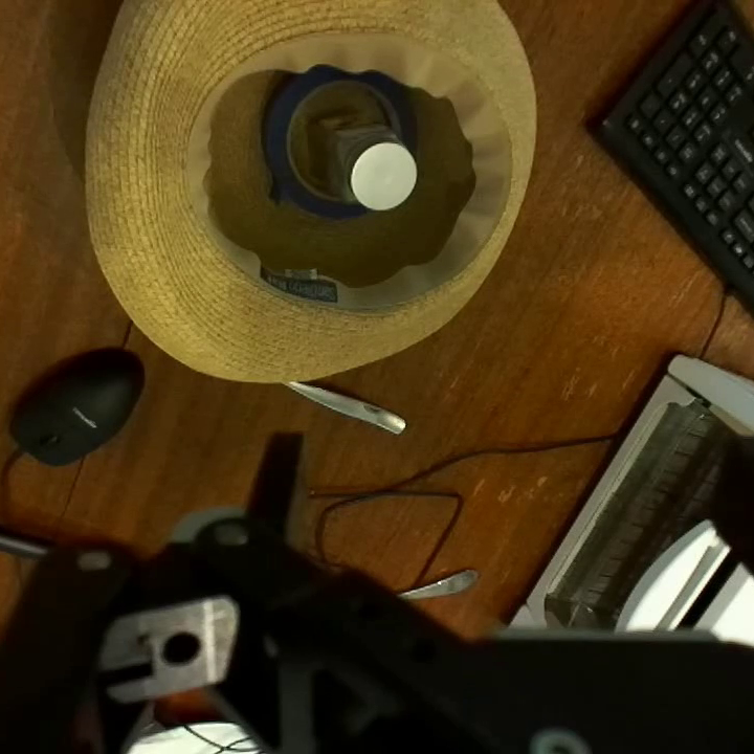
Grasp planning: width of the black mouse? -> Around 2.6 in, I'd say.
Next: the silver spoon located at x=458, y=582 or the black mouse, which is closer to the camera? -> It looks like the black mouse is nearer.
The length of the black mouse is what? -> Roughly 4.2 in.
